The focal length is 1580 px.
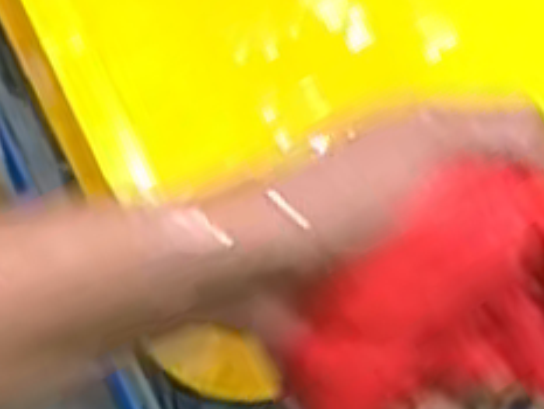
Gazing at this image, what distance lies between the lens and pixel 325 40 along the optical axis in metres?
0.82

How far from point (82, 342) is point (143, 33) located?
1.194 ft

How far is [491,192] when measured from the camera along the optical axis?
0.45 meters

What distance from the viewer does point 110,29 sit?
0.79 m

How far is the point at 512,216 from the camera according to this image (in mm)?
454

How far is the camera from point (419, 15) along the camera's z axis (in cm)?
82.4

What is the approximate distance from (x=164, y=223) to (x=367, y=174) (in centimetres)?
5.9

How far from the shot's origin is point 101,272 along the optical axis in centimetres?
44.3

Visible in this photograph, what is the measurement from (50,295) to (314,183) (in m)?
0.08

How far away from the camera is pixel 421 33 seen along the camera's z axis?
82.4 cm

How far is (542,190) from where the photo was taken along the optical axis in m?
0.46

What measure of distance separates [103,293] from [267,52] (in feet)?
1.24

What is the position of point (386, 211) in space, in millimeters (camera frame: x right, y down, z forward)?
(33, 2, 452)

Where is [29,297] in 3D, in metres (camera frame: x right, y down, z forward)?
(-0.066, 0.025, 0.438)

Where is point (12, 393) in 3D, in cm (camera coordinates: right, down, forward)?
(-7.2, 5.2, 44.7)

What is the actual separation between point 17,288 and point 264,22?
0.40m

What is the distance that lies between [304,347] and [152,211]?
6.6 cm

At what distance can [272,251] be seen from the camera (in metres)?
0.45
